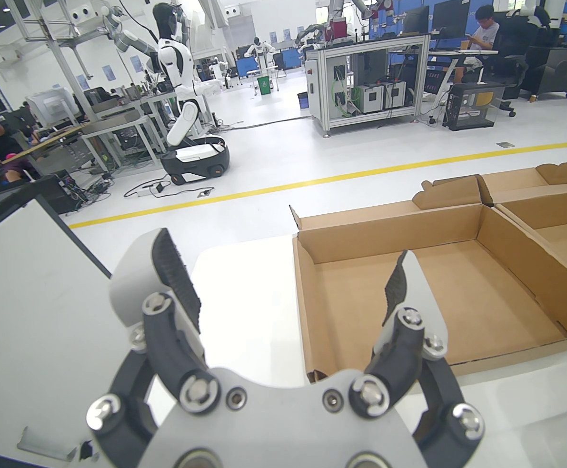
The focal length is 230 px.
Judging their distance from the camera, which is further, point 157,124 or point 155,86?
point 157,124

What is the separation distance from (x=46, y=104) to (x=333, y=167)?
3.616 meters

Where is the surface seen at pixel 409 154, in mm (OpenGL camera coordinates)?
(1211, 764, -2167)

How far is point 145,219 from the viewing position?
209.1 cm

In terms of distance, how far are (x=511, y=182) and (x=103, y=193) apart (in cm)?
369.9

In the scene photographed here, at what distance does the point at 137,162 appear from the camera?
3.442 metres

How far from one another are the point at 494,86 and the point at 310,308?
11.055 ft

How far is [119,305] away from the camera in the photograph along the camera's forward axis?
0.270ft

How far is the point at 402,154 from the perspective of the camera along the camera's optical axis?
2.180 metres

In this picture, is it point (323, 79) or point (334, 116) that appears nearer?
point (323, 79)

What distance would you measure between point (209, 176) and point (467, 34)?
130.19 inches

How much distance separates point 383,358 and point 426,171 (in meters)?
2.240

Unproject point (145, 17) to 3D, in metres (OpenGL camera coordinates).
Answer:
(-2.390, 3.741, -3.713)

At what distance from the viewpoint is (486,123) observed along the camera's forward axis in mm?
2381

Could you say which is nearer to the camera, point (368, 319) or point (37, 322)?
point (368, 319)

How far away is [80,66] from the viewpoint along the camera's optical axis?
310.9cm

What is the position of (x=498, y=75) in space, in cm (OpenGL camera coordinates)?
(254.9, 188.1, -247.8)

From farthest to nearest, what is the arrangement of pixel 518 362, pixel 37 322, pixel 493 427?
pixel 37 322
pixel 518 362
pixel 493 427

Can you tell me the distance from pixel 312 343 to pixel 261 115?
4586mm

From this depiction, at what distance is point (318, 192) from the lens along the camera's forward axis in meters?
1.921

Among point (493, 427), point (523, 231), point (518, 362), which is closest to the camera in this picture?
point (493, 427)

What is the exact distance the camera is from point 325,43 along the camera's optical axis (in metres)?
2.553

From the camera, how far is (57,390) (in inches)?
13.38
